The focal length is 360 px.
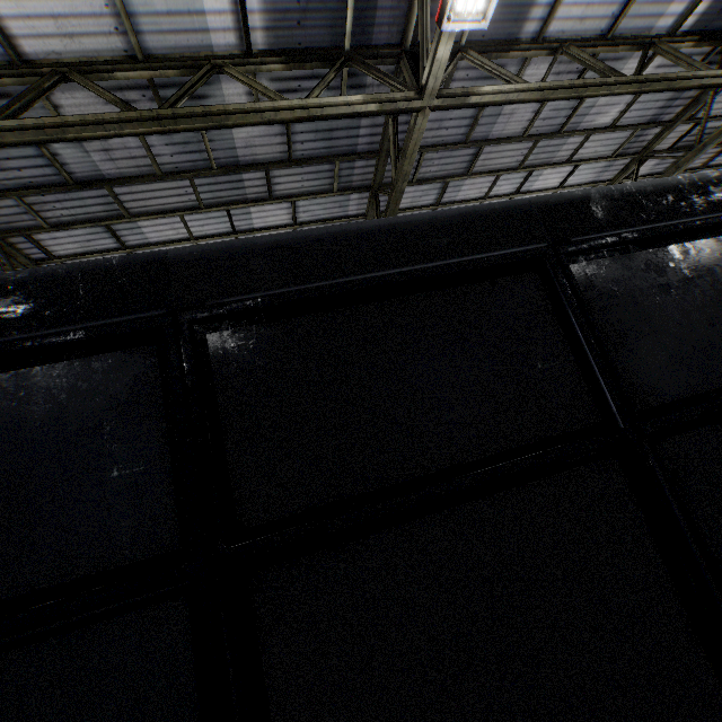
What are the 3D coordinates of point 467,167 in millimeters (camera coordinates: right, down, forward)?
(2538, -4606, 8594)

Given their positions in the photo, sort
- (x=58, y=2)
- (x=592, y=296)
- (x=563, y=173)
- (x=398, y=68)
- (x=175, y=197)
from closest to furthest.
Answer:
(x=592, y=296), (x=58, y=2), (x=398, y=68), (x=175, y=197), (x=563, y=173)

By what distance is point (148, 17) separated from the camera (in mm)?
4496

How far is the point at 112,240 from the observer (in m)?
7.81

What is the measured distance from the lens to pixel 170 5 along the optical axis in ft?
14.6

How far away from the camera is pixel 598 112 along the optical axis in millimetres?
8023

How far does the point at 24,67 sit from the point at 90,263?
533cm

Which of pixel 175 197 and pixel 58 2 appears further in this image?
pixel 175 197

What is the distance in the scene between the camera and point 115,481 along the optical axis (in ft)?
4.77

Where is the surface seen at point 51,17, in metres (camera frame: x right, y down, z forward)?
(-3.66, -4.06, 4.27)

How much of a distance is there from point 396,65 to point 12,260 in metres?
8.28

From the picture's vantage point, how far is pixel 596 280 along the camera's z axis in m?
2.07

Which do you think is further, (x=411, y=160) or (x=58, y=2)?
(x=411, y=160)

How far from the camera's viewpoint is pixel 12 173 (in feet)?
19.3

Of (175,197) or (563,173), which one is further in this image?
(563,173)

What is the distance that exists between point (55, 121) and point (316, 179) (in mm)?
4424

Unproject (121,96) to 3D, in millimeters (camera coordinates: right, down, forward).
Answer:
(-3481, -3842, 5242)

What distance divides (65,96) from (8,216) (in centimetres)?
296

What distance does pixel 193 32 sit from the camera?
187 inches

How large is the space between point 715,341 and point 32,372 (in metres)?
3.45

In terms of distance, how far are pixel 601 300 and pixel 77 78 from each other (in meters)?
6.56

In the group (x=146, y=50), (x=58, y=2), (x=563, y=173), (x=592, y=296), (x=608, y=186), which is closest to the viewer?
(x=592, y=296)

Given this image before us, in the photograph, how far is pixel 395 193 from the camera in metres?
7.01
